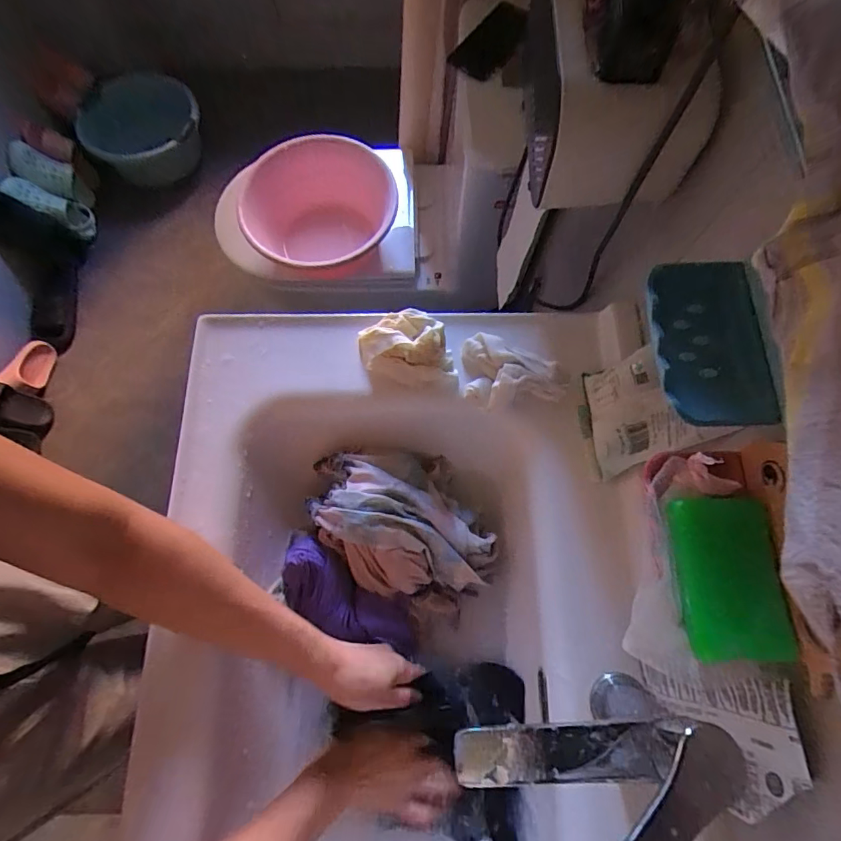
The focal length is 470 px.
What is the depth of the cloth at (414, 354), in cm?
51.6
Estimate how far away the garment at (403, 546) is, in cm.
54.0
